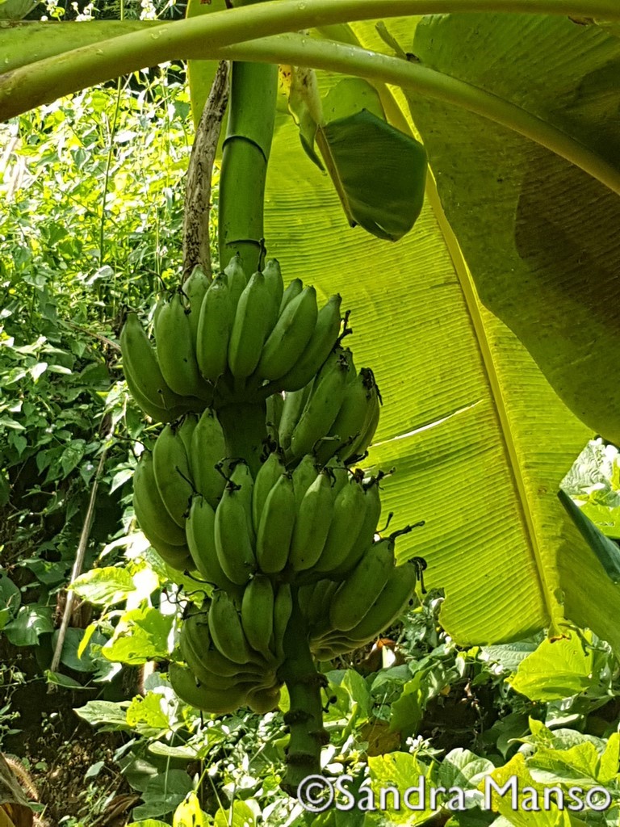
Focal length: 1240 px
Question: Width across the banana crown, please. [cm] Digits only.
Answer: 26

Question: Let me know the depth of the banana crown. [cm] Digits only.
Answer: 122

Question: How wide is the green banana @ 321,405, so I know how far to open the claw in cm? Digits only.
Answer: 3

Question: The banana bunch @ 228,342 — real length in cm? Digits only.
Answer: 23

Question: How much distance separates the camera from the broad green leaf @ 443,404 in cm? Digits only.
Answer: 189

